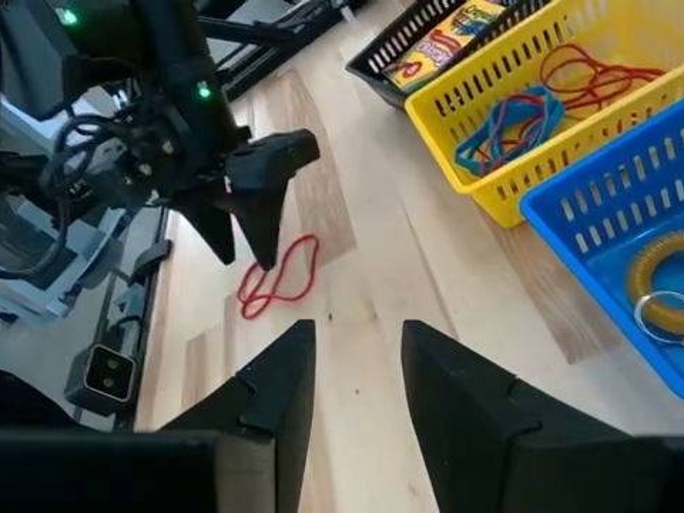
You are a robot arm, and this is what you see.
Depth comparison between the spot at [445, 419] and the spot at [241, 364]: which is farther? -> spot at [241, 364]
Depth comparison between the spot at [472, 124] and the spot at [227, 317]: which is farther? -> spot at [227, 317]
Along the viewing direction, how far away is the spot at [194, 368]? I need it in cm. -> 37.6
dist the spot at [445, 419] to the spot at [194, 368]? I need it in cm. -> 33.4
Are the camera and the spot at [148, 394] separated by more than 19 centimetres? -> Yes.
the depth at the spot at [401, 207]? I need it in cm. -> 35.4
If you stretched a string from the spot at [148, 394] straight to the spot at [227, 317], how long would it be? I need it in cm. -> 9.5
